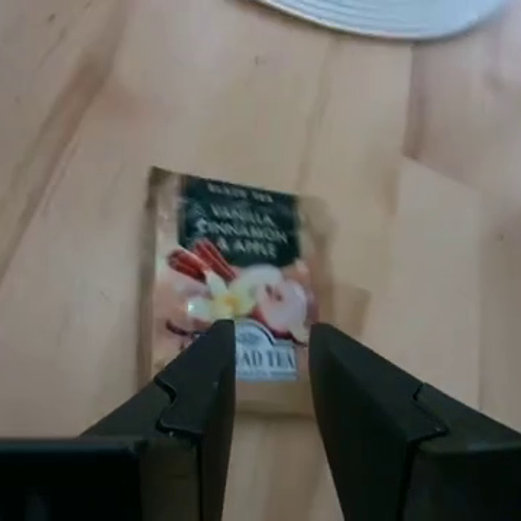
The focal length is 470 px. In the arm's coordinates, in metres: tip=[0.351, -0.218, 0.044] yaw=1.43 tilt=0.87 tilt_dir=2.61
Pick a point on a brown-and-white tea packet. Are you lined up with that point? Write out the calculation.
Brown-and-white tea packet: pixel (236, 265)
Going straight down, the gripper lands at: (222, 376)
Offset right in the image ~ 0.001 m
Offset up in the image ~ 0.034 m
Image right, in the arm's axes = (cos(yaw), sin(yaw)) = (cos(1.43), sin(1.43)) = (0.140, 0.990)
Image up, in the arm's axes = (-sin(yaw), cos(yaw)) = (-0.990, 0.140)
Move = offset right * image right + offset up * image up = 0.001 * (0.140, 0.990) + 0.034 * (-0.990, 0.140) = (-0.034, 0.006) m
Goal = tip + move = (0.351, -0.218) + (-0.034, 0.006) = (0.317, -0.212) m
Distance to move = sqrt((-0.034)**2 + 0.006**2) = 0.035 m
Lined up (within 0.02 m)? 0.035 >= 0.02, so no
